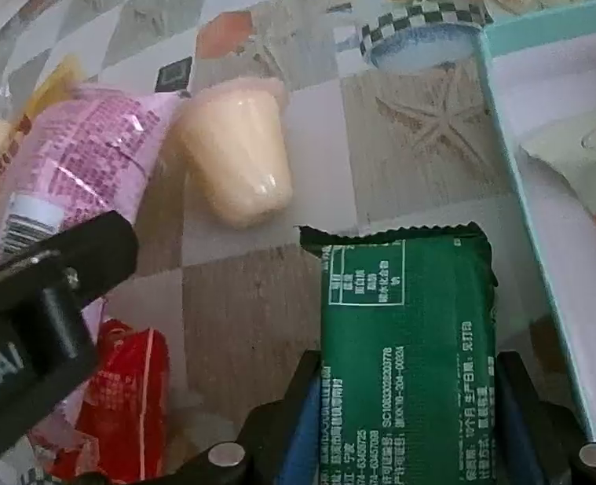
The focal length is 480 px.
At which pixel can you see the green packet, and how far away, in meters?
[409,375], 0.101 meters

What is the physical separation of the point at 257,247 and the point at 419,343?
74 millimetres

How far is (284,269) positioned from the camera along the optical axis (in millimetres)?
155

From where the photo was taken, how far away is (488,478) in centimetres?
8.6

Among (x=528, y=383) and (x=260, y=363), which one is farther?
(x=260, y=363)

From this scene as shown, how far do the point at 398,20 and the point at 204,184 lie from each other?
0.327 feet

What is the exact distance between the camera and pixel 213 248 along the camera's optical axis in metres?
0.169

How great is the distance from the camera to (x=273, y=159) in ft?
0.481

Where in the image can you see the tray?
(562,312)

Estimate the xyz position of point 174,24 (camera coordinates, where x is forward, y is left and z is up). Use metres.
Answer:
(0.229, 0.069, 0.111)

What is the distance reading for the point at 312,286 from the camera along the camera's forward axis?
149 mm

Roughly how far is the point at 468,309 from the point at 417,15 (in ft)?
0.413

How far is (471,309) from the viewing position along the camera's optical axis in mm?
103

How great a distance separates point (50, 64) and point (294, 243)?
0.771 ft

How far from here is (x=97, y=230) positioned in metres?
0.116

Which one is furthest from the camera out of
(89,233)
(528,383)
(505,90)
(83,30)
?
(83,30)

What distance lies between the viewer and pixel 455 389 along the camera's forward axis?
0.096 m

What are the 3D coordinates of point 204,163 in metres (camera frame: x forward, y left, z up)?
(0.146, 0.029, 0.024)

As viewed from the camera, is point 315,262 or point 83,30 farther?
point 83,30
